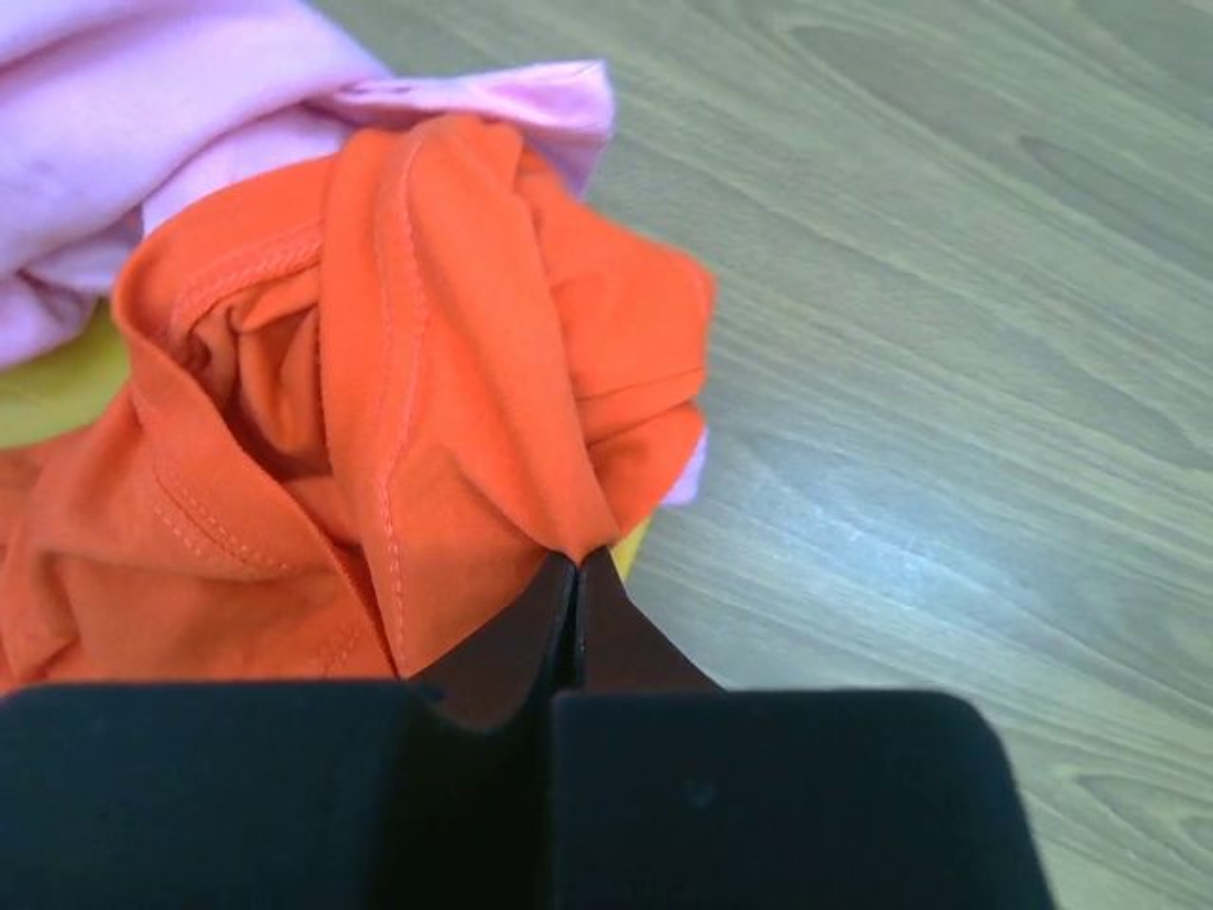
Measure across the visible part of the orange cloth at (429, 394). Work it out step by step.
Physical span ≈ 13.8 cm
Endpoints: (109, 407), (700, 384)
Span in the image = √((700 − 109)² + (407 − 384)²) = 591 px
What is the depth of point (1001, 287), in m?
0.273
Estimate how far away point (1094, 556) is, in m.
0.273
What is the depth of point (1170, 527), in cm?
27.7
